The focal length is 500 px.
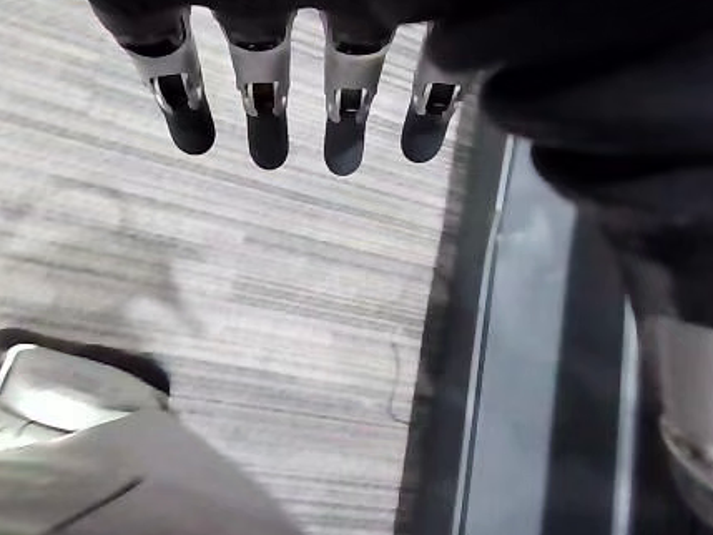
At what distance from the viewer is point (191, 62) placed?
0.425 feet

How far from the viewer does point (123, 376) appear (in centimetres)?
50.7

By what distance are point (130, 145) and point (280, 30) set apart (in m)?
0.498

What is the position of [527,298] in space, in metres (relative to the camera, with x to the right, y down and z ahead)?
(0.187, 0.034, 0.565)

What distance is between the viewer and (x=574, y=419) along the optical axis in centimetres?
56.9

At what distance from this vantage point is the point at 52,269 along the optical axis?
0.512 m

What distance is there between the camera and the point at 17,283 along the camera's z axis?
0.499 metres

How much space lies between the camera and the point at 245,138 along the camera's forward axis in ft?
1.966

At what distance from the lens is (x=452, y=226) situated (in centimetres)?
69.3

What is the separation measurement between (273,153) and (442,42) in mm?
107

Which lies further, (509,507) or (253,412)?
(253,412)

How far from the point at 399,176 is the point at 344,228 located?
4.15 inches

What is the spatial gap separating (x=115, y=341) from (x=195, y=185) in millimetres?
195

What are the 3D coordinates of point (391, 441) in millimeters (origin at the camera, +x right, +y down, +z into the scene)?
(44, 220, 636)

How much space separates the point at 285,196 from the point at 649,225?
0.562m

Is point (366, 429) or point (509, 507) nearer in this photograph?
point (509, 507)

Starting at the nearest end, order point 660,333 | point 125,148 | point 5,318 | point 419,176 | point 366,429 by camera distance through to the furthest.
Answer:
point 660,333
point 5,318
point 125,148
point 366,429
point 419,176

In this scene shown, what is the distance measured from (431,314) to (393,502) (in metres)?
0.242

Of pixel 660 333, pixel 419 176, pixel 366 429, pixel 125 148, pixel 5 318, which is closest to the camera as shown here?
pixel 660 333

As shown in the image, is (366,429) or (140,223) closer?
(140,223)

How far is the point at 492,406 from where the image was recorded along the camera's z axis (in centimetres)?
53.4

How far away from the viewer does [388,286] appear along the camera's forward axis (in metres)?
0.654

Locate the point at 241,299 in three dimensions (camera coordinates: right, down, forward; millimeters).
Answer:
(-135, 38, 583)
